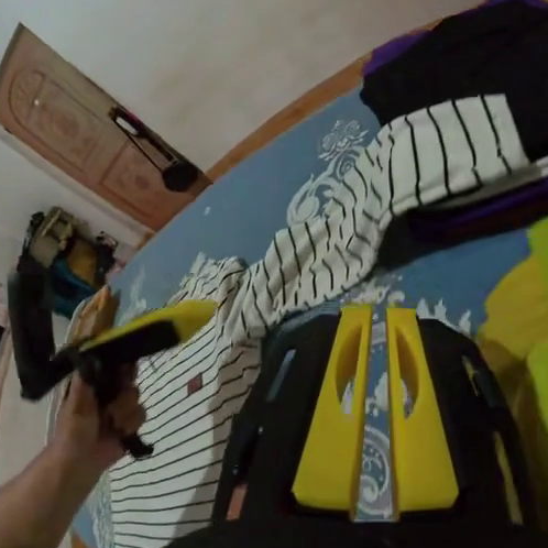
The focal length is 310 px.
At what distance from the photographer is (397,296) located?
352 millimetres

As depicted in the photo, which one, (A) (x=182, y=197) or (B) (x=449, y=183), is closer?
(B) (x=449, y=183)

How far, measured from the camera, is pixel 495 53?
0.322 meters

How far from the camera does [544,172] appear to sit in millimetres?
210

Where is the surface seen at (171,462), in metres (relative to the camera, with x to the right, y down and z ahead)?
(-0.232, 0.360, 0.548)

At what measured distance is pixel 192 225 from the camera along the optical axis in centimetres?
103.9

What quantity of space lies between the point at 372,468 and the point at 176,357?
1.766 ft

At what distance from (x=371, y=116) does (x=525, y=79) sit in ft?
1.276

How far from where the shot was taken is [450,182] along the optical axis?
258mm

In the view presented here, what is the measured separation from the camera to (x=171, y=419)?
0.609 m

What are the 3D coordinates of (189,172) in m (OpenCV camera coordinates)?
(-0.921, -1.059, 3.231)

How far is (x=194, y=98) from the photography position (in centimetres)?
271.5

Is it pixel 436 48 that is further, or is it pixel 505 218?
pixel 436 48

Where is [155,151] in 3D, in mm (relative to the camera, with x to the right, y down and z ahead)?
(-1299, -1277, 3147)

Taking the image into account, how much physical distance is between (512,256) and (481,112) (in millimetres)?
160

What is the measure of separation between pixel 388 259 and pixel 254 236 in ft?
1.202

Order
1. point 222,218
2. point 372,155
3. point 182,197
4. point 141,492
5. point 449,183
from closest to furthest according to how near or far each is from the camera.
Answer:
point 449,183 < point 372,155 < point 141,492 < point 222,218 < point 182,197

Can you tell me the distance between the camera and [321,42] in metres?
2.238

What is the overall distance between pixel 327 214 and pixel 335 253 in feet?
0.290

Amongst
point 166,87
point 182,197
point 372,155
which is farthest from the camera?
point 182,197

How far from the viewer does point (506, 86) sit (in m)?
0.268

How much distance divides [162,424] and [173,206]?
342.6cm

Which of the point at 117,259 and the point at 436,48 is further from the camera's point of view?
the point at 117,259
